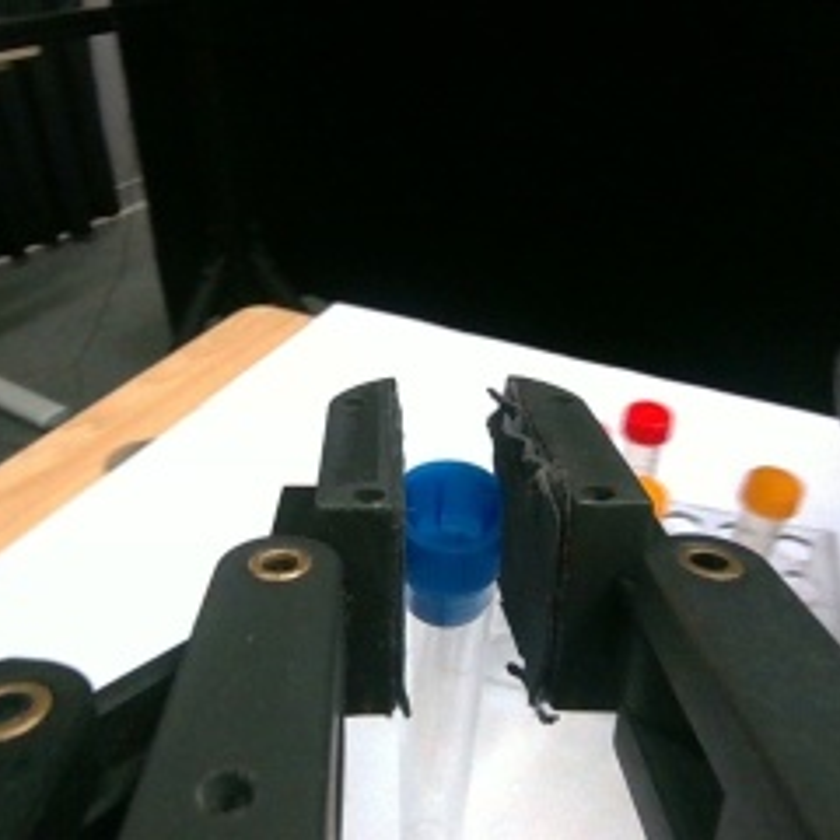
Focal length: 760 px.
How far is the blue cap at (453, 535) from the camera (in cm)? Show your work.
Physical size ~ 2.0 cm
Edge pixels: (453, 463), (453, 624)
Size in pixels = 624 - 463 = 161 px
Distance = focal length * physical size / size in pixels = 760 * 2.0 / 161 = 9.4 cm
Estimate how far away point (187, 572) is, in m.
0.43
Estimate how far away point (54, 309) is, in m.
2.12
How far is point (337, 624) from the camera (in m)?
0.06
